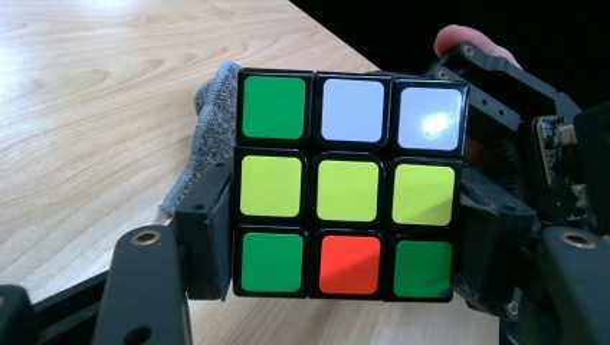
The estimated width of the colour-tiled puzzle cube is 2 inches.
The scene depth at the grey fuzzy cloth is 8 inches.
